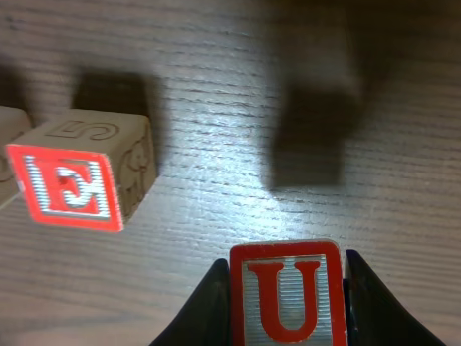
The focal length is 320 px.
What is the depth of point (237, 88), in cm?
11.0
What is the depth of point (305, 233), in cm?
14.0
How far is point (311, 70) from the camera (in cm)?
10.6
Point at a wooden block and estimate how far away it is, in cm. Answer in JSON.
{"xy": [83, 160], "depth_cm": 9.3}
